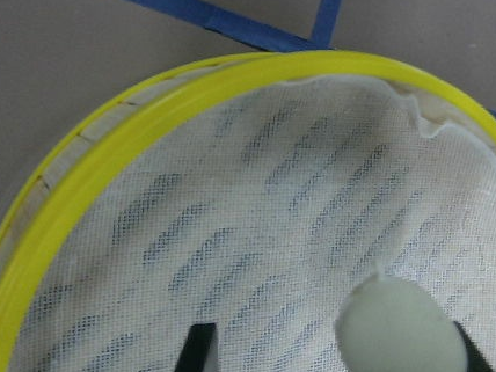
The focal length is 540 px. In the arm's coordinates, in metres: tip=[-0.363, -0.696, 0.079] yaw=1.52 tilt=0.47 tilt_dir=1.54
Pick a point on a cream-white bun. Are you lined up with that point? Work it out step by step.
Cream-white bun: at (401, 344)
Where the gripper would land: (323, 348)
Gap right in the picture ≈ 0.009 m
Gap up in the picture ≈ 0.009 m
Picture right, in the arm's axes = (cos(yaw), sin(yaw)) = (cos(1.52), sin(1.52)) = (0.051, 0.999)
Picture up, in the arm's axes = (-sin(yaw), cos(yaw)) = (-0.999, 0.051)
Move = gap right × picture right + gap up × picture up = 0.009 × (0.051, 0.999) + 0.009 × (-0.999, 0.051) = (-0.009, 0.009) m
New position = tip + move = (-0.363, -0.696) + (-0.009, 0.009) = (-0.372, -0.687) m
Length of the move = √((-0.009)² + 0.009²) = 0.013 m
Lined up (within 0.02 m)? 0.013 < 0.02, so yes
